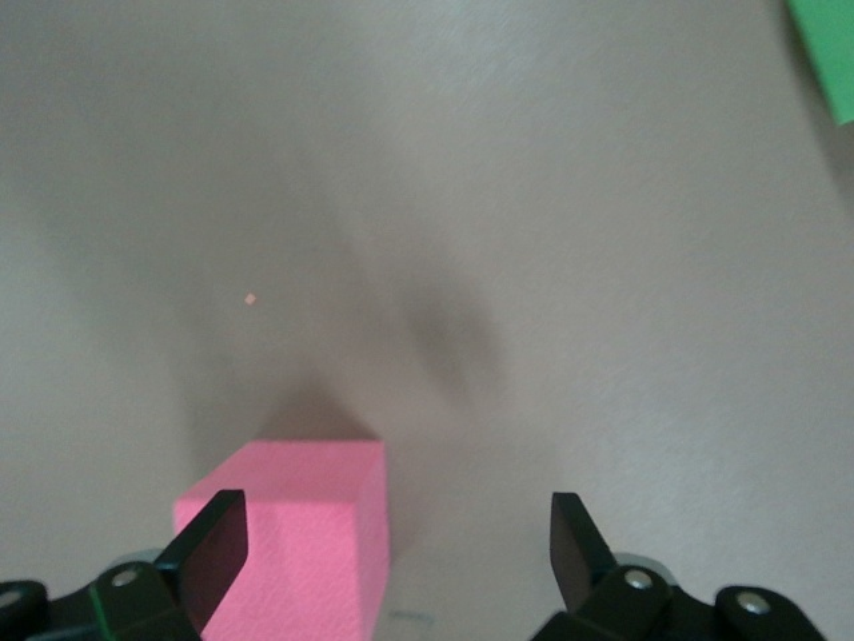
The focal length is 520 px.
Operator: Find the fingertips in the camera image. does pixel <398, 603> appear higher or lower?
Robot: lower
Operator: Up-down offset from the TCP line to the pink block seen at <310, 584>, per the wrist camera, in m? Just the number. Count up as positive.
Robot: -0.020
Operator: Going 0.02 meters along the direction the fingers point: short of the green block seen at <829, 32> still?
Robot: yes
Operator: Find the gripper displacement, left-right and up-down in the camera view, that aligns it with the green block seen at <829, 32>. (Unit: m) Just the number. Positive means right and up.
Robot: [0.155, 0.166]
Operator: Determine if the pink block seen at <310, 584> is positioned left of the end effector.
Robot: yes
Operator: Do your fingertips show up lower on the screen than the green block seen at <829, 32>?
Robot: yes
